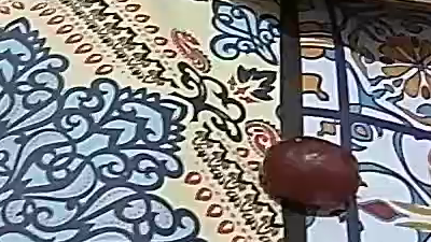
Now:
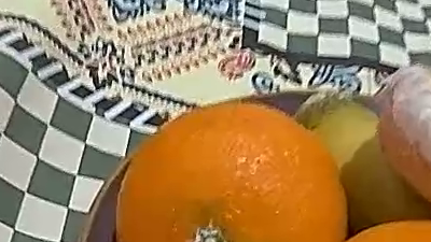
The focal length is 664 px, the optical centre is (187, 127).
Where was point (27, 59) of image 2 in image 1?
out of view
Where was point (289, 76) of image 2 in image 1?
out of view
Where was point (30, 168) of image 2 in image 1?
out of view
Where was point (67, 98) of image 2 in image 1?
out of view
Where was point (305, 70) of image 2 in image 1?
out of view
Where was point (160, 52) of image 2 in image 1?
out of view
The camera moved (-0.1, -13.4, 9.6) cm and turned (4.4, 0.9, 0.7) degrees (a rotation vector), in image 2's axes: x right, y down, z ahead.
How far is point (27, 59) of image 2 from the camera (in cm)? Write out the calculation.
In image 1: out of view, so can't triangulate
Estimated depth ≈ 23.1 cm
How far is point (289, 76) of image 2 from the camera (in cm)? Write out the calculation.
In image 1: out of view, so can't triangulate
Estimated depth ≈ 28.6 cm
